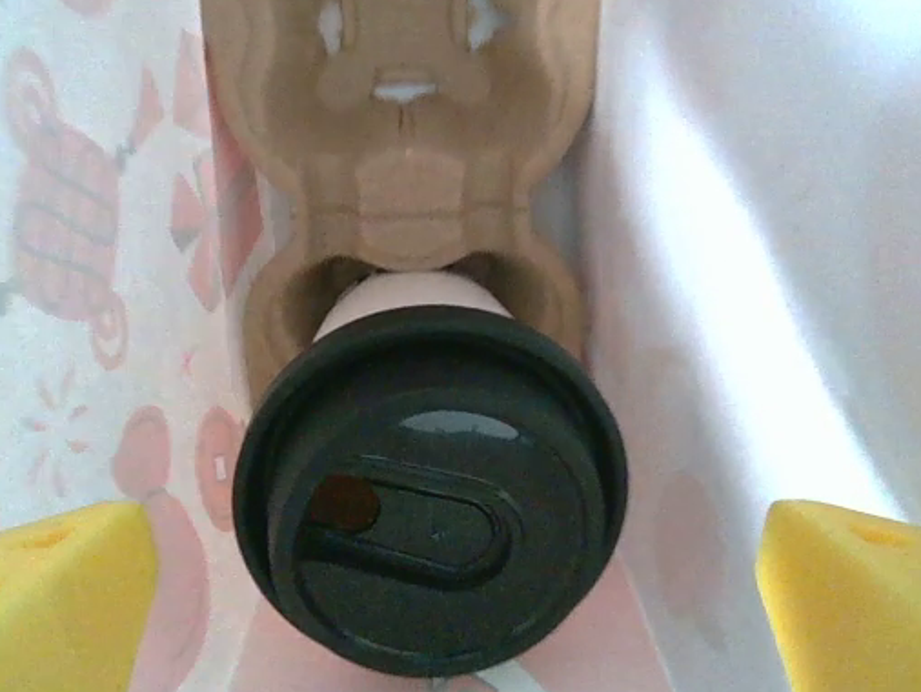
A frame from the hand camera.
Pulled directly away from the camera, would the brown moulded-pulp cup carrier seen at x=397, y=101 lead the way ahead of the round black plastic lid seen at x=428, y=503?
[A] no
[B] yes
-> B
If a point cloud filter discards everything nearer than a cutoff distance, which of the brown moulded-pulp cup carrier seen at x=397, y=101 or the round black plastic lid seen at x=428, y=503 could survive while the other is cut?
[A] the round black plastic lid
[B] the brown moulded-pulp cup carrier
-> B
